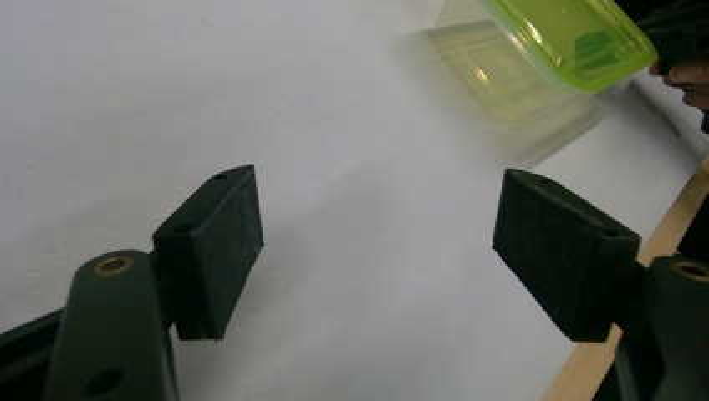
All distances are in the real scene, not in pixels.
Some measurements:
### what is distance between point (280, 77) and point (109, 223)
No need to be exact. Reply in plain English.
4 in

### How much distance separates the camera from point (236, 40)? No need to be exact. Reply in plain English.
Close to 7 in.

### Quick one: depth of point (280, 77)? No need to be exact. Reply in plain English.
It's roughly 7 in from the lens.

### Say the depth of point (109, 223). No need to be exact. Reply in plain English.
That's 4 in.

### Which is more close to camera, point (194, 378) or point (308, 323)? Reply in plain English.
Going with point (194, 378).

### Checking: how far is point (194, 378) from point (480, 336)? No need to be exact. Reply in plain English.
4 in or so.

